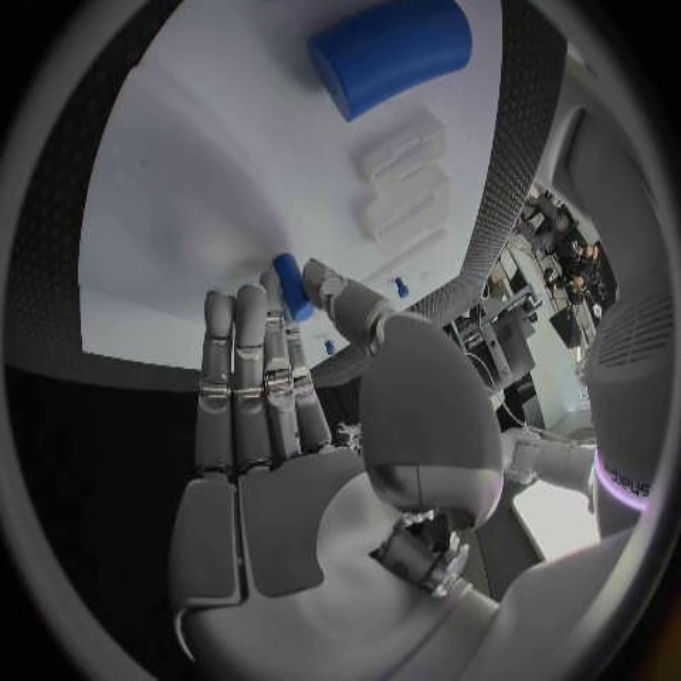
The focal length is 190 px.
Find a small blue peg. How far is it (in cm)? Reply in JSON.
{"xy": [292, 285], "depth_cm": 12.0}
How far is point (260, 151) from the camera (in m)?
0.073
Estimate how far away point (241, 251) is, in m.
0.117
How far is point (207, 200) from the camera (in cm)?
7.9
